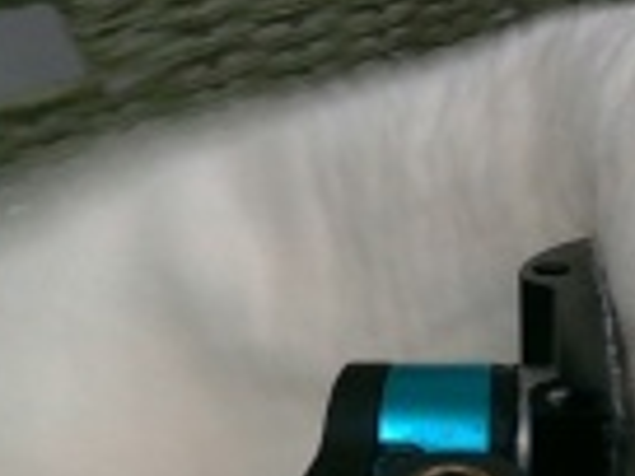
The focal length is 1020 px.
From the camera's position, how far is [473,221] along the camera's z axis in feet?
0.44

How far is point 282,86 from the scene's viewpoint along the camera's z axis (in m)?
0.35

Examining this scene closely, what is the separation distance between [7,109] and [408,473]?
0.28m

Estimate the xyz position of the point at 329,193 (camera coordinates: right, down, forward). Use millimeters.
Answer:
(2, -6, 143)

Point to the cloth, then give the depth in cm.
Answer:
[137,361], 15.3 cm

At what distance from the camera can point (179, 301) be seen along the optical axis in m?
0.15

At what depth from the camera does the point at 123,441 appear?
0.16 meters

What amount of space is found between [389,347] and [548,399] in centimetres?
7.3

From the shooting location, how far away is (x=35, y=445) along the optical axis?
158 millimetres

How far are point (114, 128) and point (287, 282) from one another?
0.20 meters

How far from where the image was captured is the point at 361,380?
0.09 m

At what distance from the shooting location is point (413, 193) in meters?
0.14

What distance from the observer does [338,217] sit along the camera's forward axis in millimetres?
143

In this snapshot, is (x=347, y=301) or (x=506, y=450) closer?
(x=506, y=450)

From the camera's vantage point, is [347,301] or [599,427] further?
[347,301]

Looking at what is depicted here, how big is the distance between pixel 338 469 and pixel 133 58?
25.9cm

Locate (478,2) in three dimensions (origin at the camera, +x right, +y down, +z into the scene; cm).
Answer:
(5.6, -8.2, 35.2)
